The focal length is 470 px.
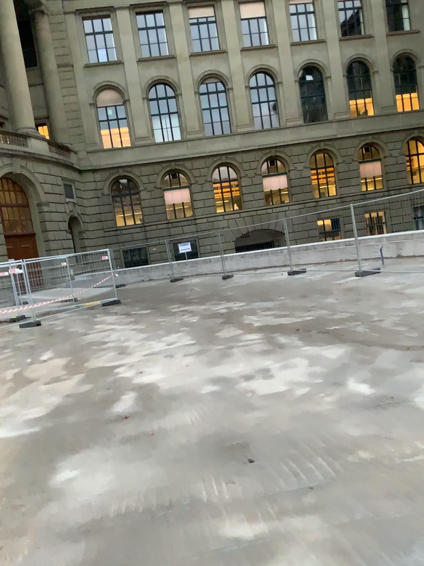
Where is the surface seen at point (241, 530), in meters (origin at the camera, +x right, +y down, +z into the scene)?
(0.15, 1.27, 2.34)

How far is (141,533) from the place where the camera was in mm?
2453

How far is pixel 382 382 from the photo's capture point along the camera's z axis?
415 cm

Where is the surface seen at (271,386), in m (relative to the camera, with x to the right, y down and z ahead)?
(0.58, 1.06, 4.50)

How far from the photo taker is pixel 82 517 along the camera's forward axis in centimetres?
269

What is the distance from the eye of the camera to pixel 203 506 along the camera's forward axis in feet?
8.59

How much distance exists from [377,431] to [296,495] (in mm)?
943

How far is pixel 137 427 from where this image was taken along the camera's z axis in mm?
4008

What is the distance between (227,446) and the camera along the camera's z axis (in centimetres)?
337

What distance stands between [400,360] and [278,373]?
122cm

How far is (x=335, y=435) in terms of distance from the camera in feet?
10.7

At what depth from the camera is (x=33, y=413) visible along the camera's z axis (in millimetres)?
4699

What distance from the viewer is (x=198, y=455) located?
3.29 meters

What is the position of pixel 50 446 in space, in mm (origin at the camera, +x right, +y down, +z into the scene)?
(-1311, 1389, 3834)
